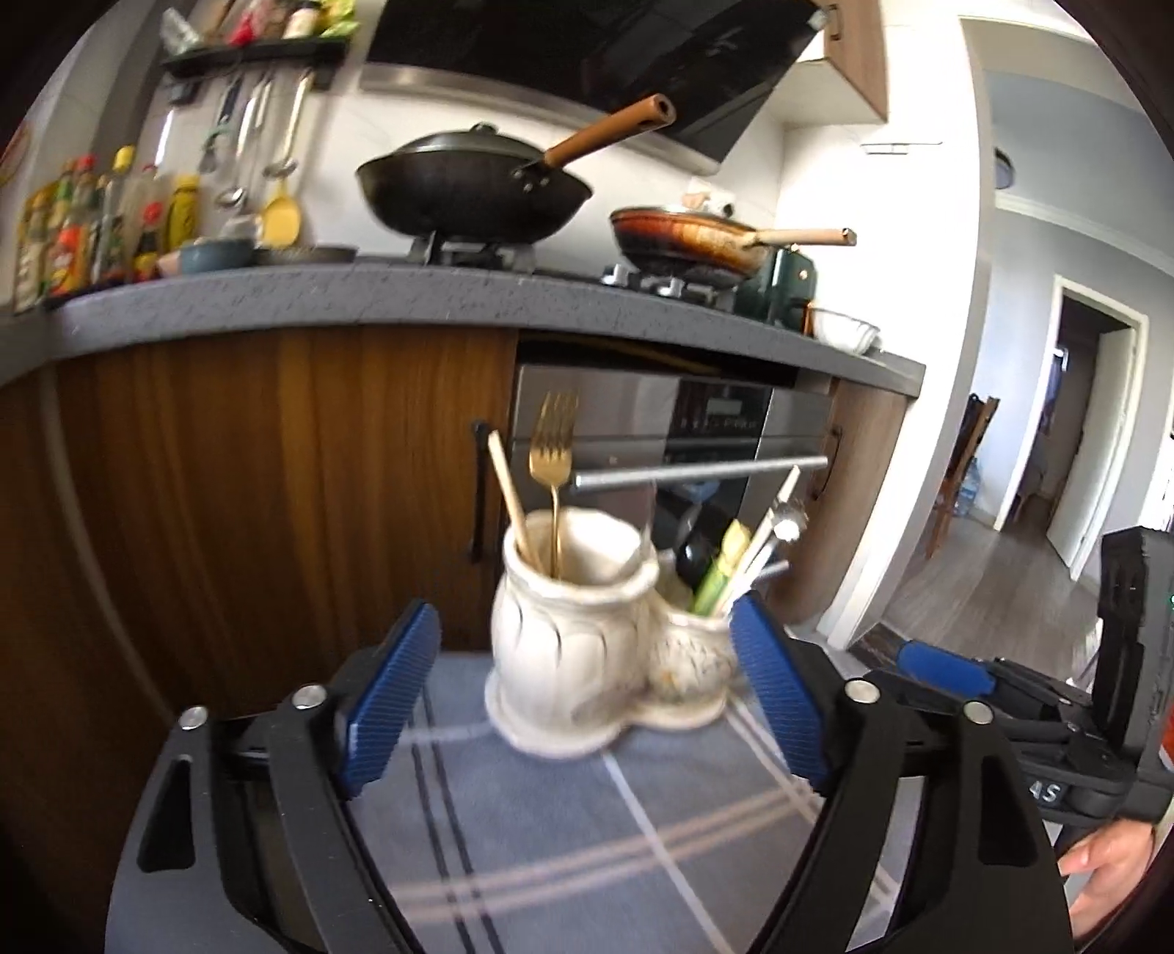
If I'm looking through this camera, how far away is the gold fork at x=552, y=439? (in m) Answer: Maybe 0.275 meters.
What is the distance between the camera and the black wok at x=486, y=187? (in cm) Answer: Estimated at 44.9 centimeters.
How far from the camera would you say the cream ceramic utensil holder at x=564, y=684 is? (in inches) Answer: Close to 8.9 inches.
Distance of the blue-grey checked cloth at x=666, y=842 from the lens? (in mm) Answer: The blue-grey checked cloth at x=666, y=842 sits about 216 millimeters away.
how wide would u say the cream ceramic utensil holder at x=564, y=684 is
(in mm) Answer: My estimate is 89 millimeters.
